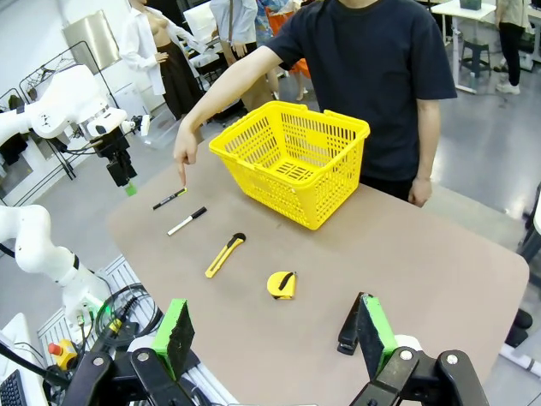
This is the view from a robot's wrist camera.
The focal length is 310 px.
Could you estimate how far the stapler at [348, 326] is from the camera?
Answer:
20.7 inches
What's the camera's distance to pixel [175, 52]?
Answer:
85.8 inches
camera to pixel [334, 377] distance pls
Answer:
19.3 inches
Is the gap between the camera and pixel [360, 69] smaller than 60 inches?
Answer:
Yes
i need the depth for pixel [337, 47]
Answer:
28.2 inches
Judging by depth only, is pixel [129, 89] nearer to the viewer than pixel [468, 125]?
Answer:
No
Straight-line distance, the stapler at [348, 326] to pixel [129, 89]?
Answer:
152.7 inches
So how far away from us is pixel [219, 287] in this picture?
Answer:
27.6 inches
